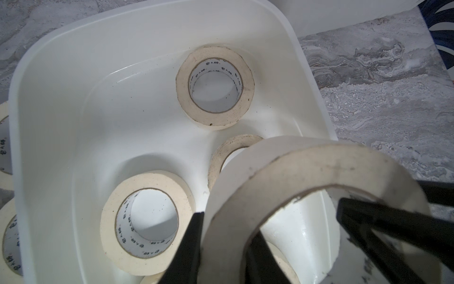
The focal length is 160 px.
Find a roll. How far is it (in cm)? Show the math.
Position in the image: (211, 58)
Edges: (190, 118), (239, 54)
Size in the image = √((239 - 190)² + (118 - 54)²) = 81 px
Actual size ≈ 11.9 cm
Distance from the camera = focal length × actual size / size in the image = 160 × 11.9 / 81 = 23.5 cm
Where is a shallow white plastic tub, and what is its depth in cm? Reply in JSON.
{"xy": [101, 126], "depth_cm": 24.9}
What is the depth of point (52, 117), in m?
0.193
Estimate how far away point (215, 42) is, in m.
0.257
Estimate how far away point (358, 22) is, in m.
0.288
